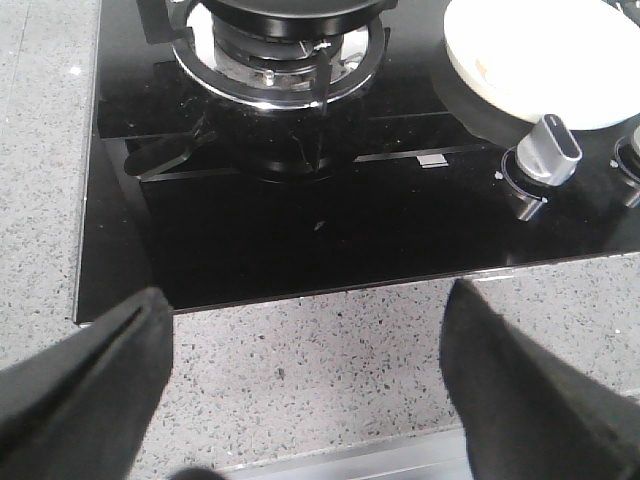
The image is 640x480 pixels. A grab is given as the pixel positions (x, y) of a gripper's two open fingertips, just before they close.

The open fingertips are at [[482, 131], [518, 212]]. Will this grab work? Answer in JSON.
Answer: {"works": false, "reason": "misses"}

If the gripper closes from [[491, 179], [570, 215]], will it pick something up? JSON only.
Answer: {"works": false, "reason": "slips"}

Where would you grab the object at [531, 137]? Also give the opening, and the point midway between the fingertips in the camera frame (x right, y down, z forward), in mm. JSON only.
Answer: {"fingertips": [[522, 120], [554, 214]], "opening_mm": 86, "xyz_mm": [154, -38, 352]}

